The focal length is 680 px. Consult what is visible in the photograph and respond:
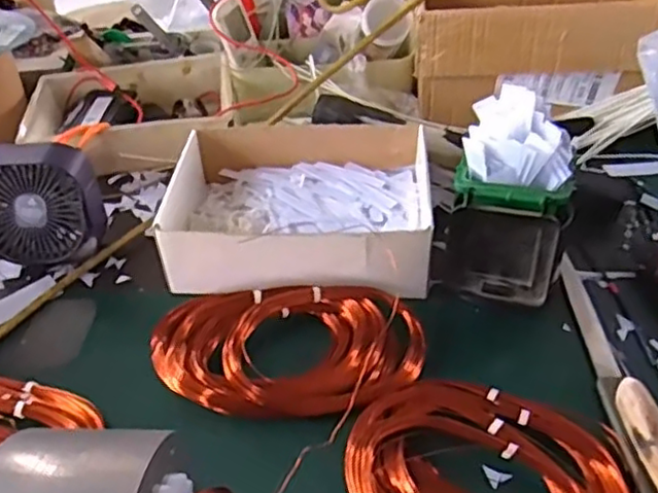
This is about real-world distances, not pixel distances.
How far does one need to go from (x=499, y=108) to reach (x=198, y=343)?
0.32 metres

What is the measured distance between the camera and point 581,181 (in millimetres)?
678

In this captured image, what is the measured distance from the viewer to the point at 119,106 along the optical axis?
2.763ft

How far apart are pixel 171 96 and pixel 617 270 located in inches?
22.92

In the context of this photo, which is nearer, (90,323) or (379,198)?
(90,323)

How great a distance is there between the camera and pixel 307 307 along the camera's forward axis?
1.899 feet

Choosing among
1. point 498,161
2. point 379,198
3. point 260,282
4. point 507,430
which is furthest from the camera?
point 379,198

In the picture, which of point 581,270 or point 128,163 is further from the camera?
point 128,163

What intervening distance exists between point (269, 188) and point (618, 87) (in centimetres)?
40.9

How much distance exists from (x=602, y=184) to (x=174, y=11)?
673mm

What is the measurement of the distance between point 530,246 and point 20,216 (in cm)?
46.9

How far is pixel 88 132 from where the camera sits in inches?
29.69

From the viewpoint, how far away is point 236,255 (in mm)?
588

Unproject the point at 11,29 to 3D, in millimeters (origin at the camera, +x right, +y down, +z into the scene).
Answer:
(-382, -262, 806)

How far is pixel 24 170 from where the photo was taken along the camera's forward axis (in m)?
0.64

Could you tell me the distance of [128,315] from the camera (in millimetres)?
618

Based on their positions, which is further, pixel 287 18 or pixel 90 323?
pixel 287 18

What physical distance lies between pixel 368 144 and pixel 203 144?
17.7 centimetres

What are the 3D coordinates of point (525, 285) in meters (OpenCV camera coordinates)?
(0.160, 0.032, 0.569)

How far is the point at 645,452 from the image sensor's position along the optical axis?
460 millimetres

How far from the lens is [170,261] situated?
597 millimetres

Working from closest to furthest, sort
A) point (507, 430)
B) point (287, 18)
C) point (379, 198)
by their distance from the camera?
point (507, 430)
point (379, 198)
point (287, 18)

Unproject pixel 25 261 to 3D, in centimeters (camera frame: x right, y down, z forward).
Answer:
(-30.5, 1.5, 66.7)
